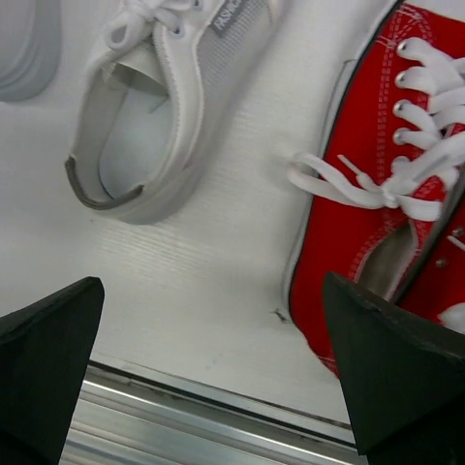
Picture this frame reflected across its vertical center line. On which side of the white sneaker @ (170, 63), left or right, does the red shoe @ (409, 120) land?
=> left
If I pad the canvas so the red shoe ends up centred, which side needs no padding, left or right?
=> left
